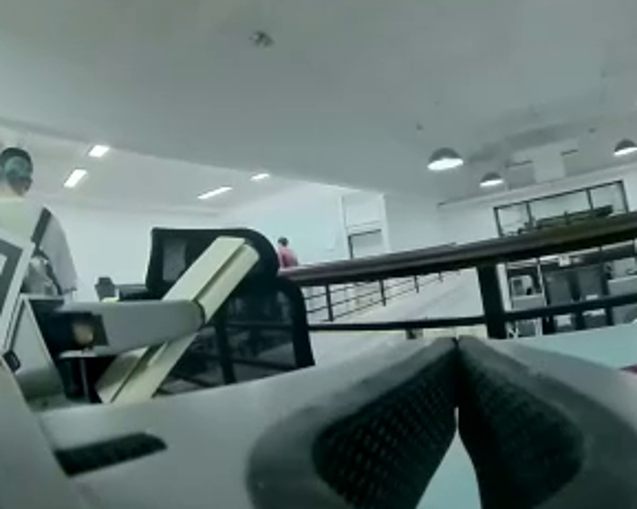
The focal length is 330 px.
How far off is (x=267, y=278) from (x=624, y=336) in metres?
0.893

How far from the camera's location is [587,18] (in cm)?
213.3

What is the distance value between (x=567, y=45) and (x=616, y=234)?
12.025 ft

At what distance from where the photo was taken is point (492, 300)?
2.902ft

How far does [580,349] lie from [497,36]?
141.64 inches

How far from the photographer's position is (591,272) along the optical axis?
563.9 centimetres

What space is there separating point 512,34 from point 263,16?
2639 millimetres

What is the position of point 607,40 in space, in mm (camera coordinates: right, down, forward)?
(3176, -2450, 2304)

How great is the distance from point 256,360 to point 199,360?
6.12 inches

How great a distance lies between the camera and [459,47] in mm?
3000

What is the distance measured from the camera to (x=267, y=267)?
0.959 metres

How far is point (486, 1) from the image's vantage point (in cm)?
231.4

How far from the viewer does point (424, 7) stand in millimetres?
2554

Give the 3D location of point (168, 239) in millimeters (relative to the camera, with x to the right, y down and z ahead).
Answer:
(-339, -26, 799)

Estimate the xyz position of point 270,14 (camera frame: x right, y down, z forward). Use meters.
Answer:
(-0.628, -2.194, 2.811)

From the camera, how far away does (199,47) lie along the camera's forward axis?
9.957 feet

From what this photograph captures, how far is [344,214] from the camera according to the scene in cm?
669.6
